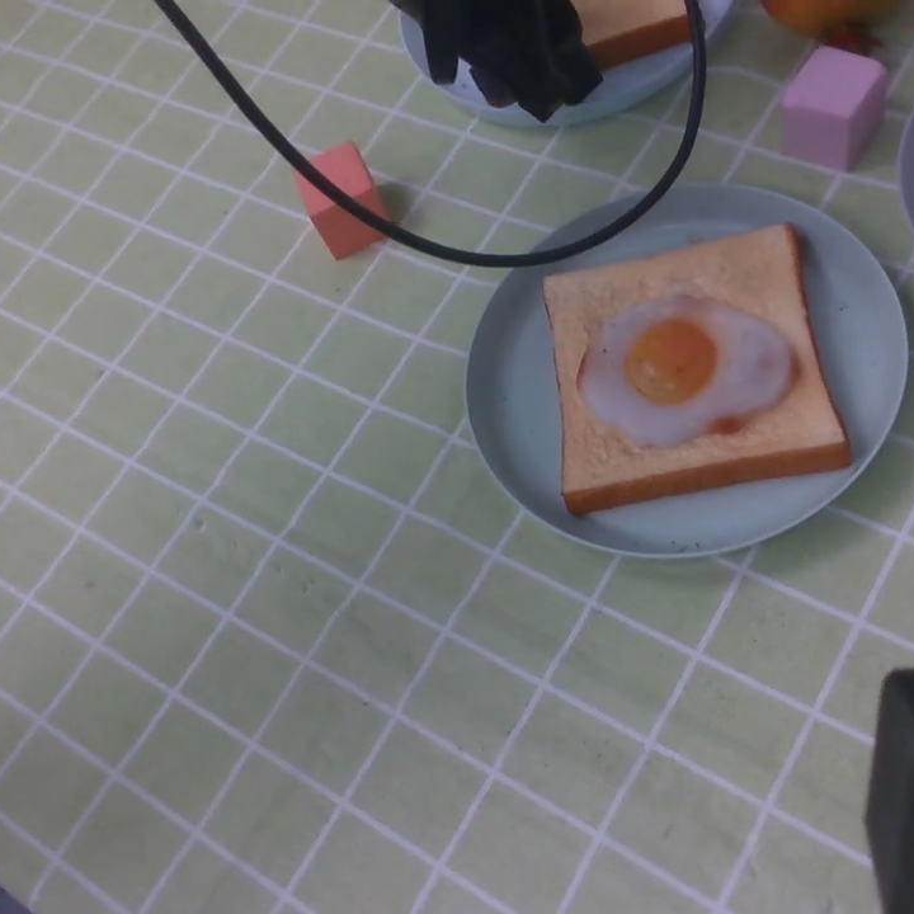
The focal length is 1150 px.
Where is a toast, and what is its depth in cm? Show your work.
Position in the image: (741, 271)
Opposite edges: (558, 391), (815, 346)
Span in pixels = sqrt((815 - 558)**2 + (391 - 346)**2) = 261 px
Real span ~ 10.9 cm
Depth = focal length * real span / span in pixels = 1150 * 10.9 / 261 = 48.0 cm
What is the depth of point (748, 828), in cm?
41.7
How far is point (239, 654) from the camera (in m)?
0.50
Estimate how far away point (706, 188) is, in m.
0.53
